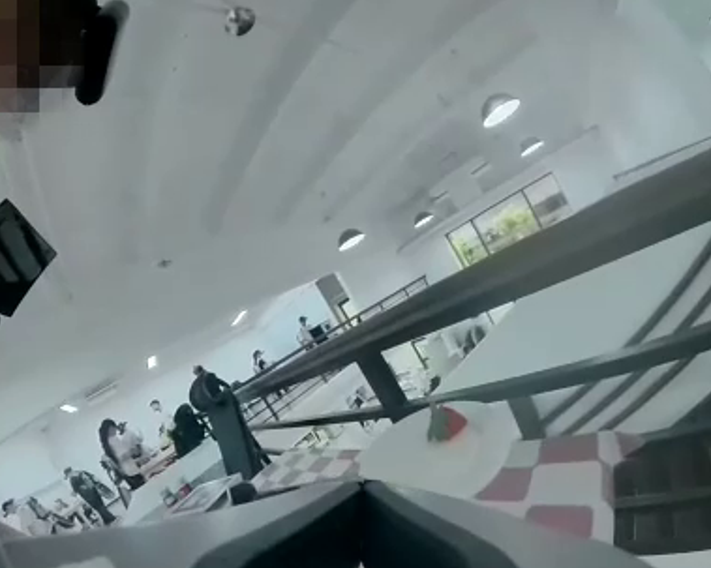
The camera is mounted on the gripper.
What is the depth separation between the point at <614, 435> and the point at <207, 471>, the farther of the two? In meters, please. No need to be exact. Leave out the unit.
1.0
Looking at this photo, what's the depth of the point at <139, 222>? In meters, please. No need to be exact. Leave out the unit.
3.7
I need the actual distance from the point at <160, 216> to the point at <565, 300>, not the on-screen one. In meters, please. No need to be exact. Leave out the unit.
5.0
Distance between the point at <614, 435> and the point at <207, 471> please
In meters, please. No need to be exact. Leave out the unit.
1.8
